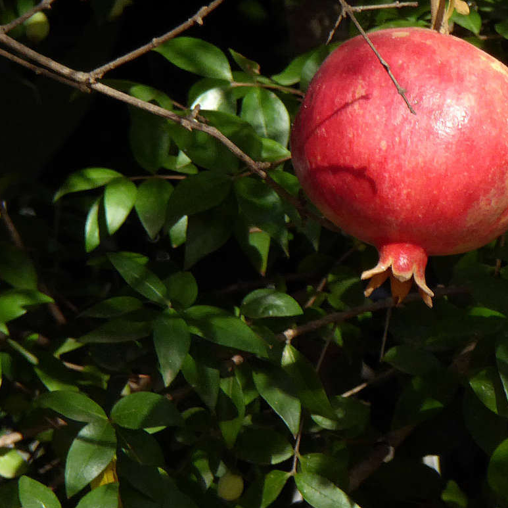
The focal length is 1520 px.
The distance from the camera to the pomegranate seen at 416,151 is 49.5 cm.
